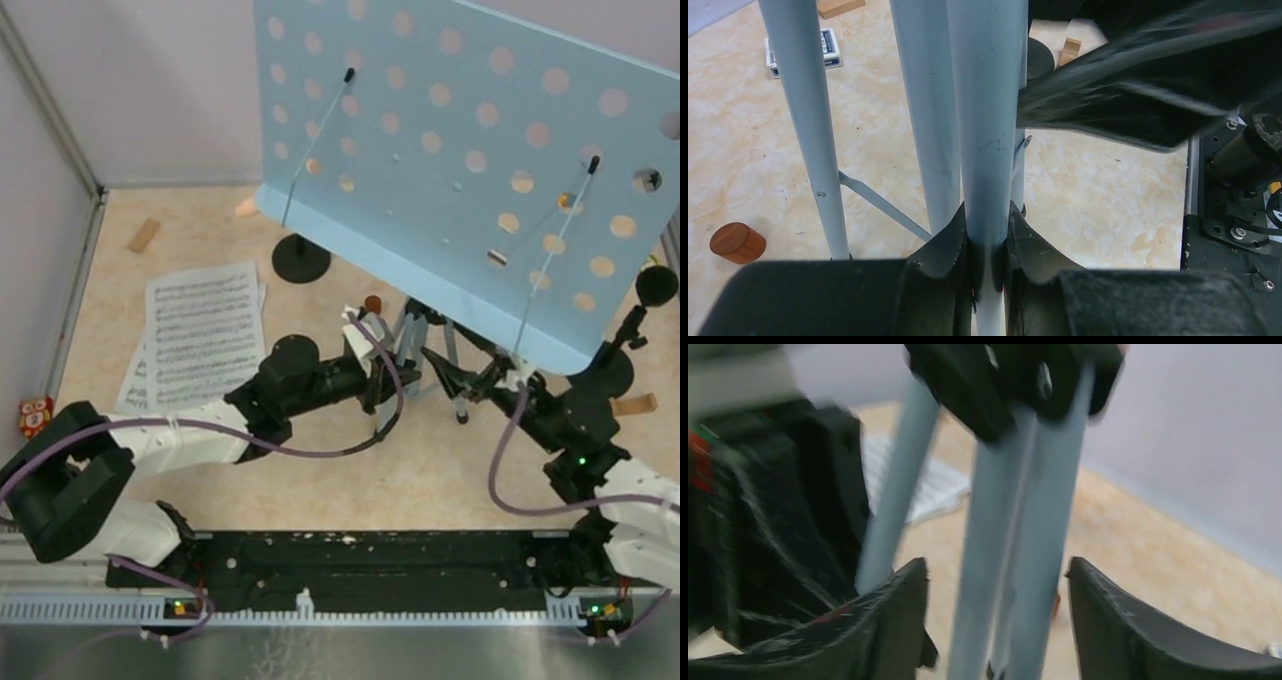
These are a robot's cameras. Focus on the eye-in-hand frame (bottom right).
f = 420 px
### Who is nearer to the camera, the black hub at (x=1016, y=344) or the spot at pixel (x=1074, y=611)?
The black hub at (x=1016, y=344) is in front.

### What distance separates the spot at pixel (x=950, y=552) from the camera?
Around 19.9 in.

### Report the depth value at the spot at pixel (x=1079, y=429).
4.3 in, roughly.

